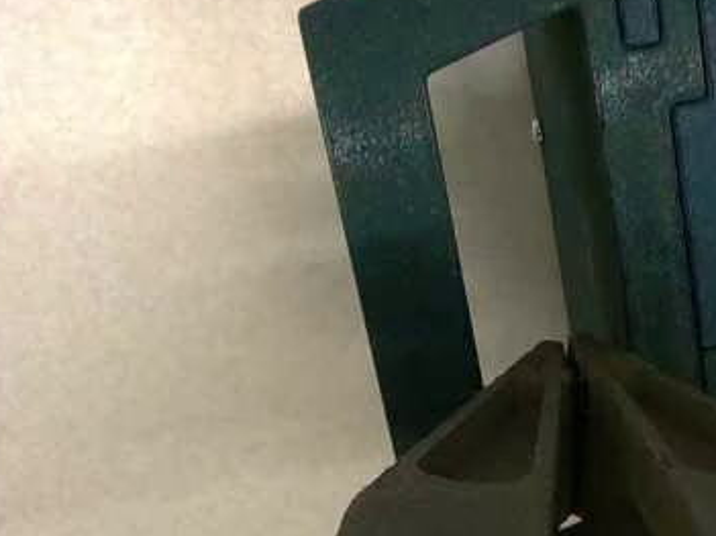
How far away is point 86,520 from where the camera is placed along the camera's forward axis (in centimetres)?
24.3

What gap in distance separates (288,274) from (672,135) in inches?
4.69

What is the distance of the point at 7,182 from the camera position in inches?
8.51

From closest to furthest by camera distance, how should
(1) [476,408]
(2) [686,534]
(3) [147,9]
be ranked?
1. (2) [686,534]
2. (1) [476,408]
3. (3) [147,9]

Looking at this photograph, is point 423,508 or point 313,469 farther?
point 313,469

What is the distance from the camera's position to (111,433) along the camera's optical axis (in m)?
0.235

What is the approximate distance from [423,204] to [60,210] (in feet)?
0.396

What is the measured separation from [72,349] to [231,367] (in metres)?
0.038

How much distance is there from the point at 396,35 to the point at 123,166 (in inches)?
4.39

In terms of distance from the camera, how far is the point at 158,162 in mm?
213

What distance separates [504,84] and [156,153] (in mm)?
82

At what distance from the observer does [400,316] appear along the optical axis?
0.423 feet

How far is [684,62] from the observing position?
0.376 feet

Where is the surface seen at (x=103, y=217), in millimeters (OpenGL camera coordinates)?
(-58, 12, -217)

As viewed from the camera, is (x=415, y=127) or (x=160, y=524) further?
(x=160, y=524)

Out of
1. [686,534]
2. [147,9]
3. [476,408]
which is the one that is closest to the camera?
[686,534]

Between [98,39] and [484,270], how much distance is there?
0.102 meters

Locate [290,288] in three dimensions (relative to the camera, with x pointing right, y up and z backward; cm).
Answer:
(-1.5, -0.5, -22.0)

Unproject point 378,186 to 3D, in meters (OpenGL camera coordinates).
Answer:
(0.003, 0.011, -0.124)

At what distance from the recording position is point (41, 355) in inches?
9.02

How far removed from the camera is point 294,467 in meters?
0.235

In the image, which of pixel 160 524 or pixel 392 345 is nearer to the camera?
pixel 392 345

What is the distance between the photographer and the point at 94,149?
213mm
